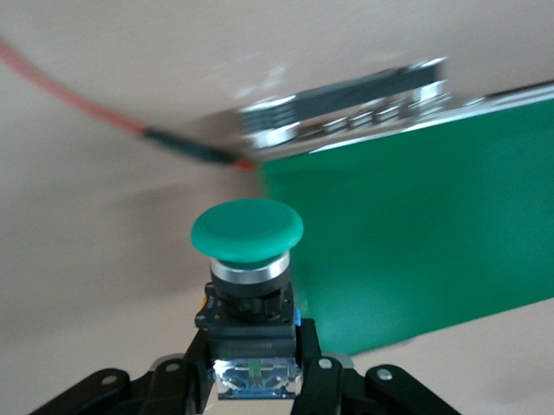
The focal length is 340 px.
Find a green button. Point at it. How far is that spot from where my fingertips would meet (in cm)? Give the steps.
Where the fingertips would meet: at (258, 337), depth: about 16.4 cm
Green button: at (243, 231), depth: about 10.9 cm
Forward = object depth - fingertip depth = 10.9 - 16.4 = -5.5 cm
Right of the fingertips: about -0.1 cm
Down from the fingertips: about -5.6 cm
Straight-line distance = sqrt(forward^2 + right^2 + down^2) = sqrt((-5.5)^2 + (-0.1)^2 + (-5.6)^2) = 7.8 cm
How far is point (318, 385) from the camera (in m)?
0.10
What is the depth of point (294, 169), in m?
0.17
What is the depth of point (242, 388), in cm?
13.0
